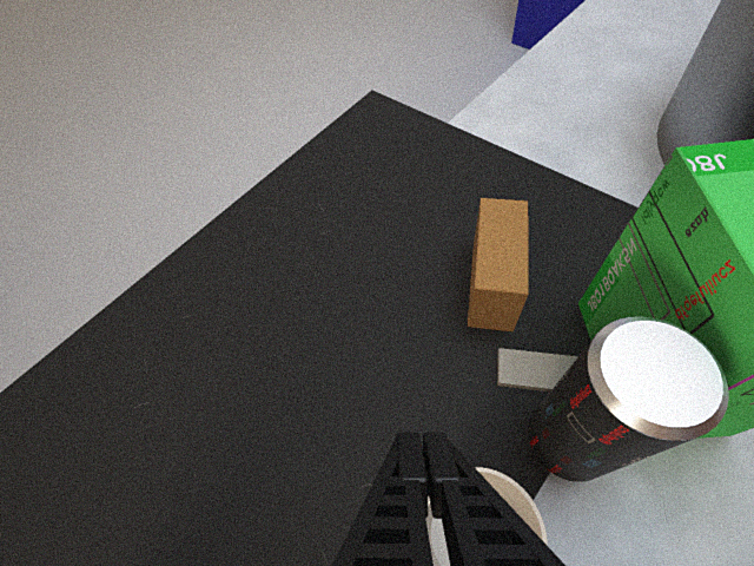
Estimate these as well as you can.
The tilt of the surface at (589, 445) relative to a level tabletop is 90°.
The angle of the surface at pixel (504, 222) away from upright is 90°.
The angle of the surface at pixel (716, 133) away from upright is 2°.
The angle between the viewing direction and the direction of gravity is 32°.
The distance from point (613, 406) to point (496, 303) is 13.3 cm.
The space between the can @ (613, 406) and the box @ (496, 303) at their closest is 5.7 cm.
